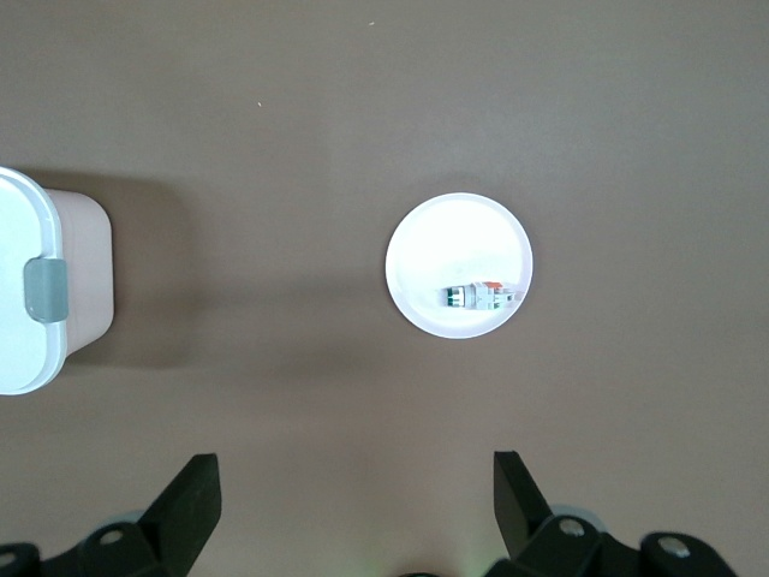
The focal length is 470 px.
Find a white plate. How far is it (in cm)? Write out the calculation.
Location: (460, 239)
Edge pixels: (458, 192), (458, 338)
Apparent size = 338 - 192 = 146 px
Real size ≈ 18.5 cm
Depth = focal length * real size / apparent size = 470 * 18.5 / 146 = 59.6 cm
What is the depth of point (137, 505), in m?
0.68
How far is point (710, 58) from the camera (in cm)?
55.1
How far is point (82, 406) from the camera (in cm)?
65.4
